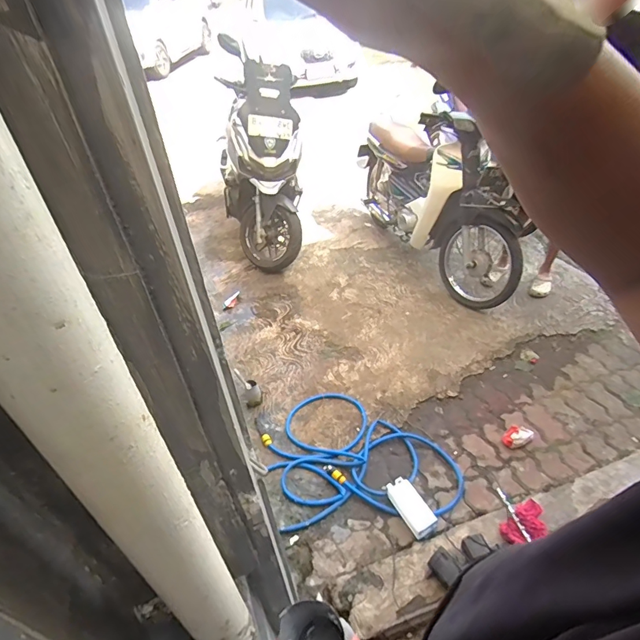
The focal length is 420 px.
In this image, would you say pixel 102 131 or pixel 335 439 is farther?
pixel 335 439

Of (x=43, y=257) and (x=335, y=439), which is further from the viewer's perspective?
(x=335, y=439)

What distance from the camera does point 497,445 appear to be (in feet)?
5.837

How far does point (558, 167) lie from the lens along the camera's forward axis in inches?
8.63

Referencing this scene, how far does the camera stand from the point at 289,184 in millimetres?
2727

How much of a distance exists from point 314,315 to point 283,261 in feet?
1.909

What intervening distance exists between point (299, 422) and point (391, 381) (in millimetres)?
501

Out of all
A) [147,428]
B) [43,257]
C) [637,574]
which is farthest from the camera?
[147,428]

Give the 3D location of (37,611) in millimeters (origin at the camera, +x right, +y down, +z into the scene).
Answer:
(-247, 255, 368)

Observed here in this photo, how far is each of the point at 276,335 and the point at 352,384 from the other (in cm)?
59.4

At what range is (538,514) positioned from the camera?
1.498 meters

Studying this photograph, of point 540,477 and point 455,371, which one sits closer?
point 540,477

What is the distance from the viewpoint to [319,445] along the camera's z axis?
73.81 inches

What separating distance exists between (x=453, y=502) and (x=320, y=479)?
0.527m

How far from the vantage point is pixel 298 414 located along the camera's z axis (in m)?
2.021

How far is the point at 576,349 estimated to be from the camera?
7.192ft

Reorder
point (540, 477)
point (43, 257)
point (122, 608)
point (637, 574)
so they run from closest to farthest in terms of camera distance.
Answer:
point (43, 257) < point (637, 574) < point (122, 608) < point (540, 477)

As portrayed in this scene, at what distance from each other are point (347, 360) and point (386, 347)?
237mm

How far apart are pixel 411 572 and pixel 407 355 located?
3.480 feet

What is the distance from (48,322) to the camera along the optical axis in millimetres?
237

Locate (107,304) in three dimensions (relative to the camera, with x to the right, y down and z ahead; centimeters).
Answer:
(-17.4, -1.2, 34.4)

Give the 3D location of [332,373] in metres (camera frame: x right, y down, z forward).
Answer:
(0.064, 0.281, 2.189)

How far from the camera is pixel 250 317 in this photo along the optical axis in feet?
8.575
